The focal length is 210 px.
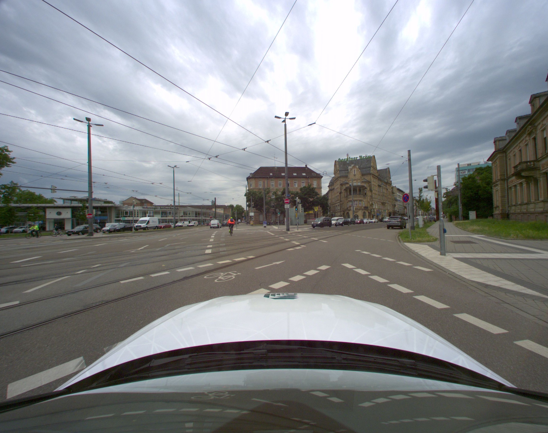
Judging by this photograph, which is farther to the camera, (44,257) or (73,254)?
(73,254)

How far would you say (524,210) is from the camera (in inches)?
971

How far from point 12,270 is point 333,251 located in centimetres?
1125

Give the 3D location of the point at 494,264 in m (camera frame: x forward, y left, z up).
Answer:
(6.12, -6.47, -1.44)

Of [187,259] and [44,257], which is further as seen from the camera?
[44,257]

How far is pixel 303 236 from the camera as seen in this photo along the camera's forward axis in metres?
16.7

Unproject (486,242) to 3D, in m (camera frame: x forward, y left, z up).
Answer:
(10.04, -10.21, -1.31)

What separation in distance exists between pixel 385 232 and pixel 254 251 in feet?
49.5

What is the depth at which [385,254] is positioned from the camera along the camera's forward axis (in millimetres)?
8347

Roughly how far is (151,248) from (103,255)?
2.52 meters

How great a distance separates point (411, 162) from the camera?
18721 millimetres

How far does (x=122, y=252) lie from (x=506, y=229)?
22.1m

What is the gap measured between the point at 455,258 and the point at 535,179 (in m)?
26.6

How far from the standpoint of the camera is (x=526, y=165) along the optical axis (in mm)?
21079

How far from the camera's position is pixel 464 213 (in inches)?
1768

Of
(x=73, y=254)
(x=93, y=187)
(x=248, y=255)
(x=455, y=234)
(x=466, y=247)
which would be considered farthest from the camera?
(x=93, y=187)

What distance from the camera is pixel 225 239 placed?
16188mm

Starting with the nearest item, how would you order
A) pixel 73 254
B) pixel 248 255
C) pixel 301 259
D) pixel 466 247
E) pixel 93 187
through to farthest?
pixel 301 259
pixel 248 255
pixel 466 247
pixel 73 254
pixel 93 187

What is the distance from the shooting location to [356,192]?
7512 cm

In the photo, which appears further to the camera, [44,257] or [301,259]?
[44,257]

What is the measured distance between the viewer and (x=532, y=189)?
74.1 feet

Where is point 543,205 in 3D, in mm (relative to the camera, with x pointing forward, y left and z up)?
(20059, -26005, 910)

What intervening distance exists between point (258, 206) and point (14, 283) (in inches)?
2197
